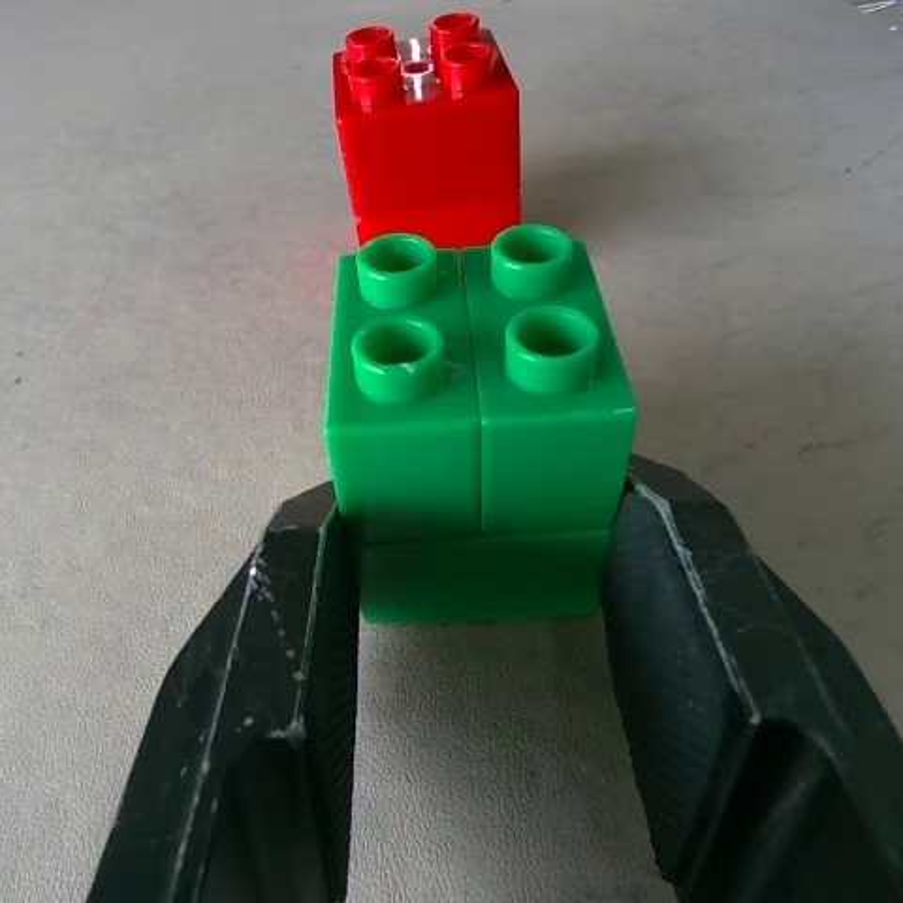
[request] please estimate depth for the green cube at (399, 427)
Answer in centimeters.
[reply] 8
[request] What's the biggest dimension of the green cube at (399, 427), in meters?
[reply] 0.04
